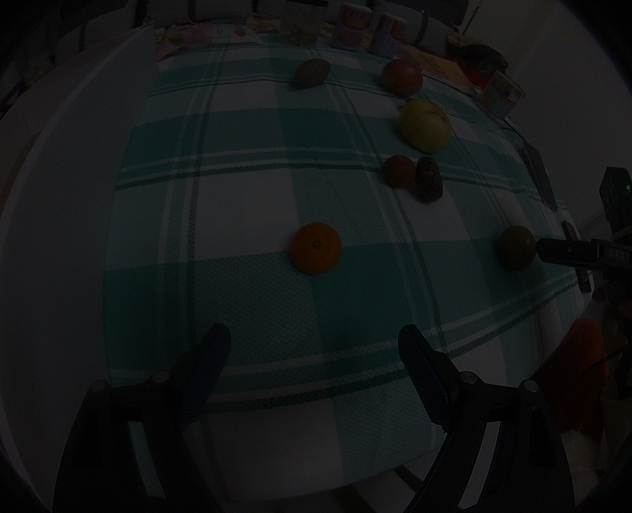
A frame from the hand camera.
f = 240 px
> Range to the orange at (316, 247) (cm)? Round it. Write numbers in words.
fifteen centimetres
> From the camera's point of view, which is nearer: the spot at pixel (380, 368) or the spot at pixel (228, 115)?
the spot at pixel (380, 368)
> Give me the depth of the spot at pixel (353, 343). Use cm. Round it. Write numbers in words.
fifteen centimetres
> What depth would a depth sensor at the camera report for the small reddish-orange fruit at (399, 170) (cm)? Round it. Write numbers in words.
nineteen centimetres
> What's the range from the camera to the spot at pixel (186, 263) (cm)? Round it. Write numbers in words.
fifteen centimetres
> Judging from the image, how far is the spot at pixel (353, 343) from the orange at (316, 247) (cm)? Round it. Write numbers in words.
seven centimetres
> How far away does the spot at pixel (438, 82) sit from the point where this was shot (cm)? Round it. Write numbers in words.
forty-one centimetres
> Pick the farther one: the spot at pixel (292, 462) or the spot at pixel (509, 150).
the spot at pixel (509, 150)
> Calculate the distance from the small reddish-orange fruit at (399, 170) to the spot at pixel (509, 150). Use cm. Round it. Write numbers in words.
forty centimetres
